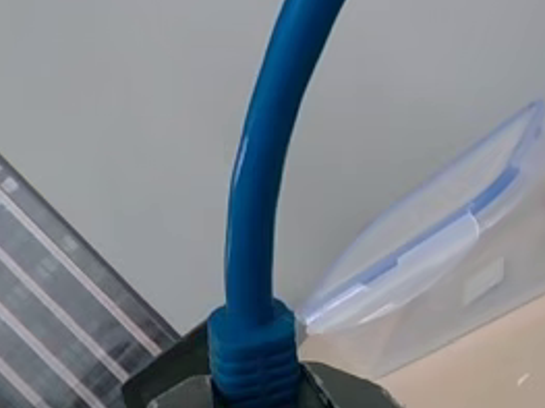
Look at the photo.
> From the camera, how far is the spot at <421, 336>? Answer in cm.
52.5
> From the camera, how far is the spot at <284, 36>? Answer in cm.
7.7
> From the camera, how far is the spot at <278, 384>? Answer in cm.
8.9
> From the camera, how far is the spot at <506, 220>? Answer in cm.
45.5
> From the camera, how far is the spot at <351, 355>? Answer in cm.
55.7
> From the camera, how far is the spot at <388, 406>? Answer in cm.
8.1
